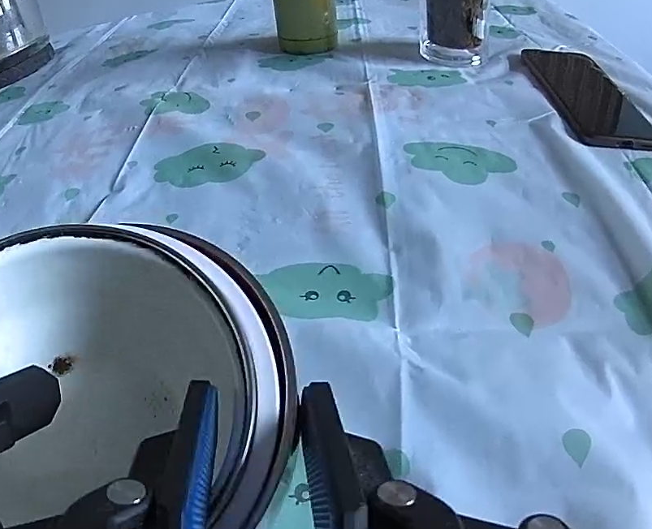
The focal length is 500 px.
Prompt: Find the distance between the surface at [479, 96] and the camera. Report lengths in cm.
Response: around 35.7 centimeters

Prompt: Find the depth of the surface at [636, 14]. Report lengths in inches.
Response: around 59.9 inches

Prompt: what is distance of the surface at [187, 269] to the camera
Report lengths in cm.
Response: around 12.6 centimeters

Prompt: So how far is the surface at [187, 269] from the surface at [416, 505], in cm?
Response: around 8.2 centimeters

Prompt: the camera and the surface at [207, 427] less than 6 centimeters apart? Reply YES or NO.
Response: NO

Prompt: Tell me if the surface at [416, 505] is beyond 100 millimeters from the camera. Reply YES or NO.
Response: NO

